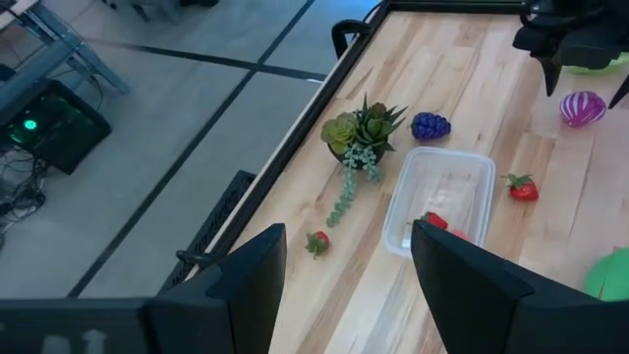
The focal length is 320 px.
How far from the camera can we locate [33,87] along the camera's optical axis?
209.0cm

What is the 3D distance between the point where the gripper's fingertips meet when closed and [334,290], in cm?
37.8

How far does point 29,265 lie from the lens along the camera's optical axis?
188.7 cm

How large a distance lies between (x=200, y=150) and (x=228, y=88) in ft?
1.81

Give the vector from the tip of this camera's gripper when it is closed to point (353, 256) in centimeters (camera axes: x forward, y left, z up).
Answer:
(36.9, -4.3, -9.5)

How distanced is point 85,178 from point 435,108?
7.948 feet

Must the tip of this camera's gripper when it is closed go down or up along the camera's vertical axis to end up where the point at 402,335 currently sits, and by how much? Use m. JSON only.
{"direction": "down", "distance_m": 0.179}

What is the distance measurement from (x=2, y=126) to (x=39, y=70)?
49.3cm

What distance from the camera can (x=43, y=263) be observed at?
6.109 feet

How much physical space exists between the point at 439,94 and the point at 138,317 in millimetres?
635

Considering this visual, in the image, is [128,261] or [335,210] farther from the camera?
[128,261]

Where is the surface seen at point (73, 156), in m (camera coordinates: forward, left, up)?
(2.275, 1.764, 0.169)

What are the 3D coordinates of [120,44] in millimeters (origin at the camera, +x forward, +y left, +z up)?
(3191, 1996, 1371)

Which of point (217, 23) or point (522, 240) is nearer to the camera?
point (522, 240)

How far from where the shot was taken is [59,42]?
2287 millimetres

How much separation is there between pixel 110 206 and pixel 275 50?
4.985ft

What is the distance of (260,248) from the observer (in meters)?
0.08

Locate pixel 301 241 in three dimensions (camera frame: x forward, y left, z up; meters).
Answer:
(0.518, 0.027, -0.099)

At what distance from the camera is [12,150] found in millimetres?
2431

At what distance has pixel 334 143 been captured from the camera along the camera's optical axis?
0.52 metres

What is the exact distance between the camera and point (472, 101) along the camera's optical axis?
0.56 m

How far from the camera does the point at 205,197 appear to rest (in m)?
1.75

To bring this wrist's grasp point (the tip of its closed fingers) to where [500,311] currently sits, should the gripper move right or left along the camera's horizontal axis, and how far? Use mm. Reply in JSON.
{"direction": "right", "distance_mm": 26}

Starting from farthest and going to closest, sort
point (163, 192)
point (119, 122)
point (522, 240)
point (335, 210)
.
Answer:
point (119, 122) > point (163, 192) > point (335, 210) > point (522, 240)

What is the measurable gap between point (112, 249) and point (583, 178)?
204.0 centimetres

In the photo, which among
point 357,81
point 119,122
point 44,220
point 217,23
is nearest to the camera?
point 357,81
